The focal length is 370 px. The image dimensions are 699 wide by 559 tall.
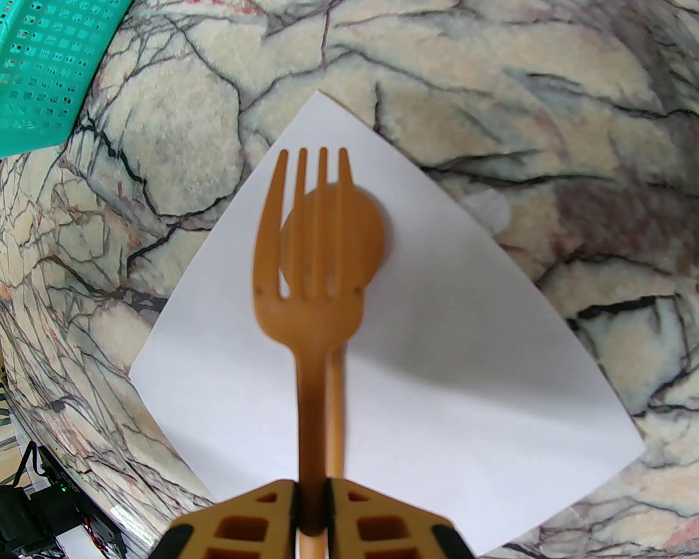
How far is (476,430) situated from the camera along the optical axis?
0.12 m

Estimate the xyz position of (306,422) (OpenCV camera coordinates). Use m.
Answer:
(-0.002, 0.033, 0.083)

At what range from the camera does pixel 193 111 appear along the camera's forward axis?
164 mm

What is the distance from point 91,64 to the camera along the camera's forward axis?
19.7 centimetres

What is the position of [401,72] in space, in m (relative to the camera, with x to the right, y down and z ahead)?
(0.033, -0.079, 0.118)

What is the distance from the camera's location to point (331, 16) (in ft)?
0.42

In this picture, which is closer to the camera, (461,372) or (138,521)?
(461,372)

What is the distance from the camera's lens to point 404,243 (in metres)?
0.13

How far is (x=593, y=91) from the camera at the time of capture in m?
0.09

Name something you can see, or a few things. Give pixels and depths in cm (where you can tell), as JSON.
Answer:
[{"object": "orange-brown fork", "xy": [308, 294]}, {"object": "napkin", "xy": [448, 360], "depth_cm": 12.2}, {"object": "spoon bowl", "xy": [366, 233]}]

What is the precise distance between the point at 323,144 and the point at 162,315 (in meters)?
0.12

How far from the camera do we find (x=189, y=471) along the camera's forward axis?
196 mm

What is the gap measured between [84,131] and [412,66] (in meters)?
0.24

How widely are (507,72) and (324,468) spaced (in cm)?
13.9

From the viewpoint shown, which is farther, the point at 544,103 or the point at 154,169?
the point at 154,169

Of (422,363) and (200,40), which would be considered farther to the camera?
(200,40)

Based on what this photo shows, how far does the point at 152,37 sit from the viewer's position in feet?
0.59

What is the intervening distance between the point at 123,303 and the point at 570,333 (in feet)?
0.76
